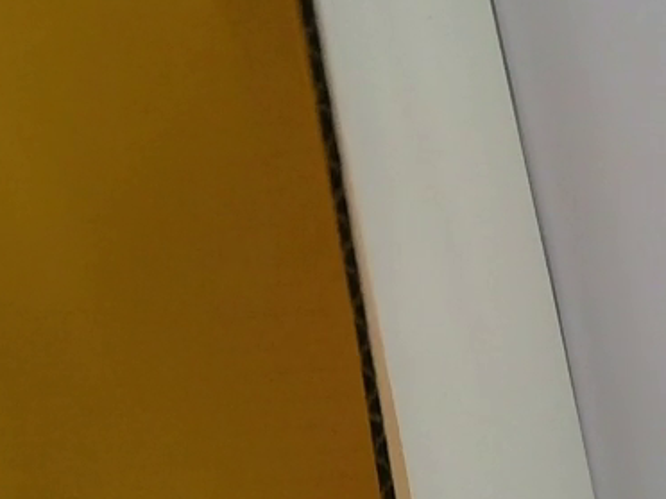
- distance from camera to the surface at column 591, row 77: 16.9in
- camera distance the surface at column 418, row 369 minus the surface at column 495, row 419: -2.4in
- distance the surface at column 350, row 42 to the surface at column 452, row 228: 4.3in
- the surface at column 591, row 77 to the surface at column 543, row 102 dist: 1.3in
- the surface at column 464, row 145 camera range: 14.8in
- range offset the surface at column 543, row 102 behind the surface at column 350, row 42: 6.0in
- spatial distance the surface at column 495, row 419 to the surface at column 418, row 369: 3.5in
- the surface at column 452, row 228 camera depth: 14.0in
